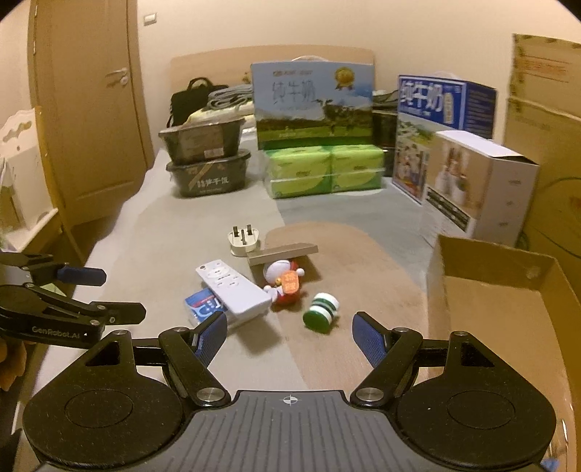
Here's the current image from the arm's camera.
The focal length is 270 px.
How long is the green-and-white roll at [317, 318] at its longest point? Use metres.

0.042 m

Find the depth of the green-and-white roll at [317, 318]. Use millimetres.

275 mm

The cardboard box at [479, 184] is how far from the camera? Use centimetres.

27.3 cm

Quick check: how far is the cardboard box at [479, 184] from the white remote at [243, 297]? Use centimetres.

30.9 cm

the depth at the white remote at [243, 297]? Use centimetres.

24.8 cm

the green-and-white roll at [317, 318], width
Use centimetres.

2.9 cm

